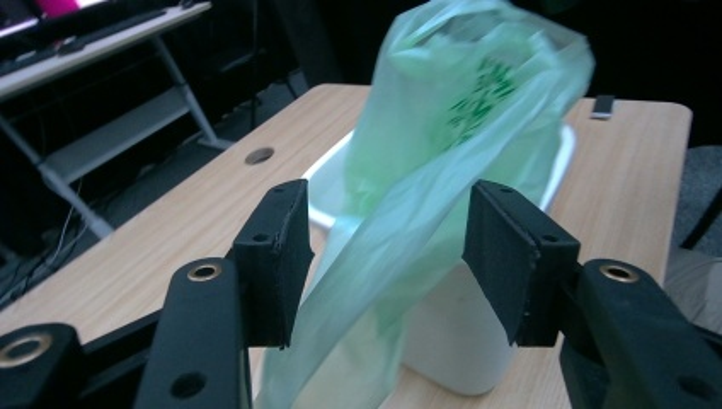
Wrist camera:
Can you see whether the bag @ (460,111) or the bin @ (452,341) is farther from the camera?
bin
Which is closest to the camera between the surface at (566,159) and the surface at (714,162)?
surface at (566,159)
How far off is the surface at (264,249) from whoever took this picture in cm? Number only.
7.5
Compute the depth of the surface at (498,92) in camera coordinates. (Unit: cm) Number only.
16.5
Say the depth of the surface at (201,358). (Unit: cm) Number only.
5.2
depth of the surface at (235,99)
(Unit: cm) Number only.
245.6
Say whether the surface at (171,155) is located less than 300 cm from the camera that shot this. (yes/no)
Yes
Next, the distance between the bag @ (460,111) and the bin @ (452,341). (Unit: cm) Number only.
12.2
